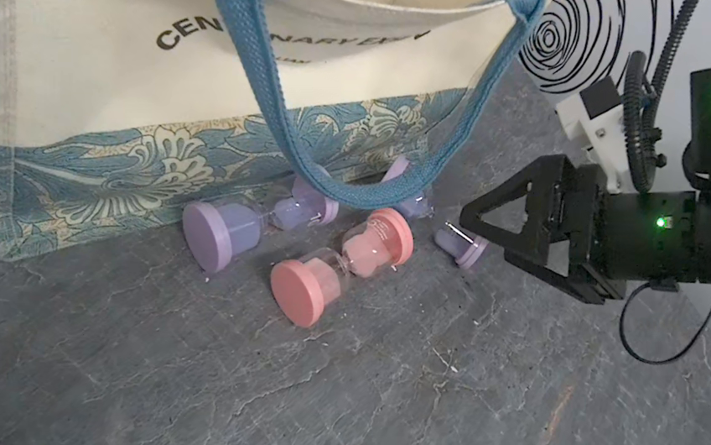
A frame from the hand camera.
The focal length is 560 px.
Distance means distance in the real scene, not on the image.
d(pixel (289, 306), pixel (388, 286))	88 mm
pixel (380, 373) distance from viewpoint	396 mm
est. distance pixel (100, 222) to pixel (380, 373)	203 mm
range to pixel (71, 108)	283 mm
distance camera to pixel (289, 306)	384 mm
pixel (638, 341) / pixel (19, 259) distance	508 mm
farther of pixel (638, 341) and pixel (100, 222)	pixel (638, 341)
pixel (19, 259) depth estimate	343 mm
